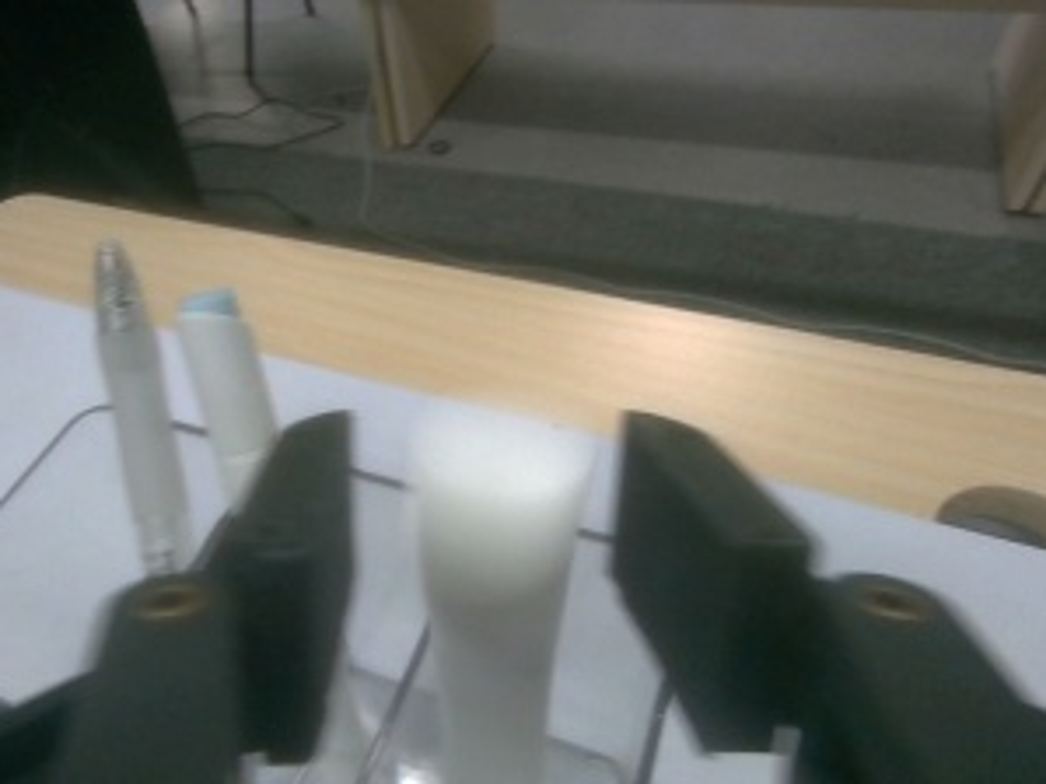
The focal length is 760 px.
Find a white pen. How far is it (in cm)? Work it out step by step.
Location: (215, 337)
Opposite edges: (199, 405), (266, 385)
Apparent span = √((266 − 199)² + (405 − 385)²) = 70 px
Real span ≈ 1.2 cm
Distance = focal length × real span / apparent span = 760 × 1.2 / 70 = 13.0 cm
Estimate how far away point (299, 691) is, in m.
0.073
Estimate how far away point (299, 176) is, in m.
1.683
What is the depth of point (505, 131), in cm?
170.3
